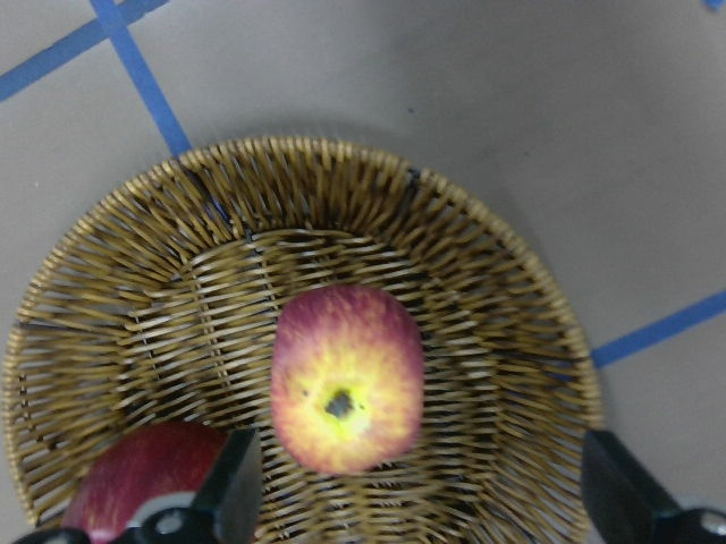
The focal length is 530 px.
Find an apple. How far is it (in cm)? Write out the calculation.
Location: (346, 379)
Edge pixels: (347, 285), (347, 474)
Size in pixels = 474 - 285 = 189 px
Actual size ≈ 6.7 cm
Depth = focal length × actual size / size in pixels = 530 × 6.7 / 189 = 18.8 cm
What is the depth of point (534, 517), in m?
0.231
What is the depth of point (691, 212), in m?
0.236
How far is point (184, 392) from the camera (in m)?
0.249
